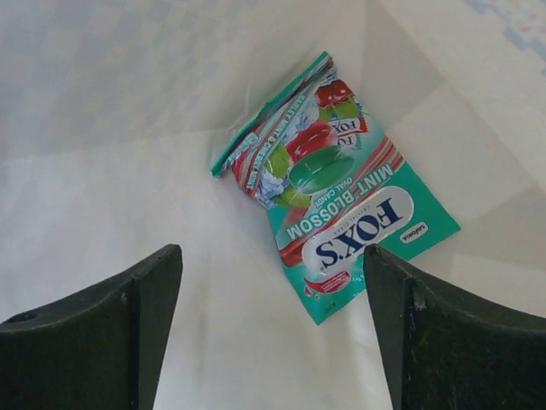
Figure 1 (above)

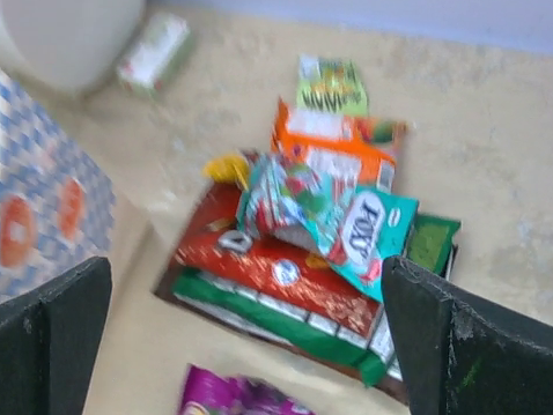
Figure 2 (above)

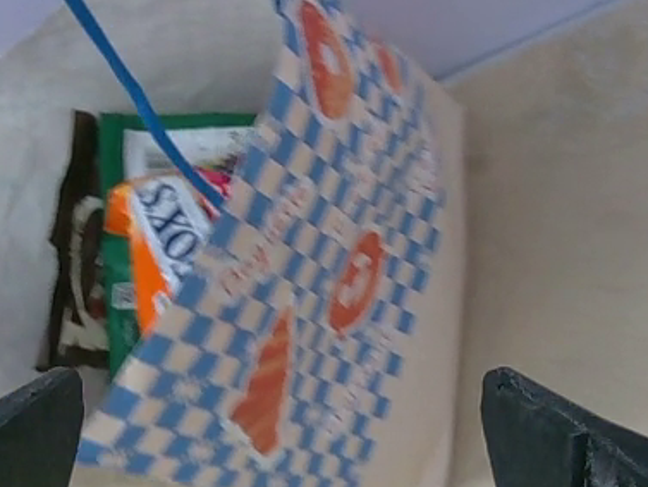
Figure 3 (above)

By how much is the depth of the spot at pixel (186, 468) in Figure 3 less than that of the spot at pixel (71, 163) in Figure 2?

3.4 inches

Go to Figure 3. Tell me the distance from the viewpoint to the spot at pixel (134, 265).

14.5 inches

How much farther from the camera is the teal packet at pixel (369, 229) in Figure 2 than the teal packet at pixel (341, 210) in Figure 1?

7.0 inches

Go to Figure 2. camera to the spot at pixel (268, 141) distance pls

22.6 inches

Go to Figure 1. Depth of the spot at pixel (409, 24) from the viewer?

9.5 inches

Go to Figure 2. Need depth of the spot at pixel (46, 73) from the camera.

20.7 inches

